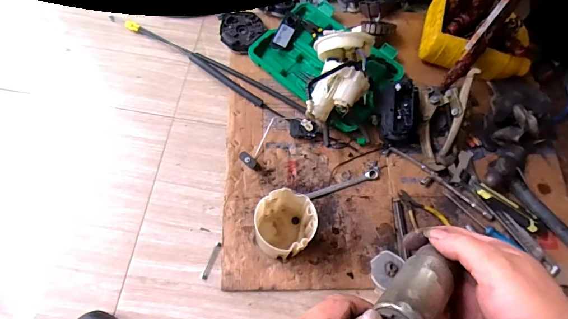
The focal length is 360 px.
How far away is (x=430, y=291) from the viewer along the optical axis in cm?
24.2

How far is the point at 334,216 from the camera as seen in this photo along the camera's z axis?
70.5 cm

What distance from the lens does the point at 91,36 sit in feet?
2.833

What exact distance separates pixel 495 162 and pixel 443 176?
0.101 m

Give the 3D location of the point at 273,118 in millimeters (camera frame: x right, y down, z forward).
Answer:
(-22, -87, 769)

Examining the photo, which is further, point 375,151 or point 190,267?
point 375,151

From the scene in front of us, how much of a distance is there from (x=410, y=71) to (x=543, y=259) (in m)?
0.467

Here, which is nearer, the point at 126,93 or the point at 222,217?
the point at 222,217

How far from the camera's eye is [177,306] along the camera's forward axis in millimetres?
641

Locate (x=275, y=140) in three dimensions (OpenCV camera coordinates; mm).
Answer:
(-17, -40, 754)

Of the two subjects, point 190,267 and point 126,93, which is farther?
point 126,93

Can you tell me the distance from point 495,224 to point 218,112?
604mm

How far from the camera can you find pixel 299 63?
2.674 ft

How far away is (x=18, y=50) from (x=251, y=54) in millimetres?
563

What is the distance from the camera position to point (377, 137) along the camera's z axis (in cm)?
76.2

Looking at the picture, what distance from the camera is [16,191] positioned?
77.2 centimetres

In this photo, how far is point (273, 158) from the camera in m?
0.742

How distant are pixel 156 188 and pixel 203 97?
0.734ft

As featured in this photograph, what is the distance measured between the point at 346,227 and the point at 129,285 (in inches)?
16.27

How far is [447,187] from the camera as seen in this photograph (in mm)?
726

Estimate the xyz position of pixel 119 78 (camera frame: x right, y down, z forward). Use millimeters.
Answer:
(-372, -183, 820)
